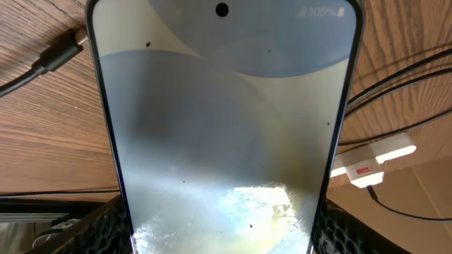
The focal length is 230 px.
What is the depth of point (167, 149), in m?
0.07
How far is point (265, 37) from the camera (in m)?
0.06
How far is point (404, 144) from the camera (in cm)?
34.8
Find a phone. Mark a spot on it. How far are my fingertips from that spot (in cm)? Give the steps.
Where the fingertips would meet: at (224, 208), depth ≈ 9.5 cm
Phone: at (224, 73), depth ≈ 6.4 cm
Ahead = object depth − fingertip depth = 6.4 − 9.5 = -3.1 cm
Right of the fingertips ≈ 0.0 cm
Down from the fingertips ≈ -4.9 cm
Straight-line distance = √(ahead² + right² + down²) = √((-3.1)² + 0.0² + (-4.9)²) = 5.8 cm
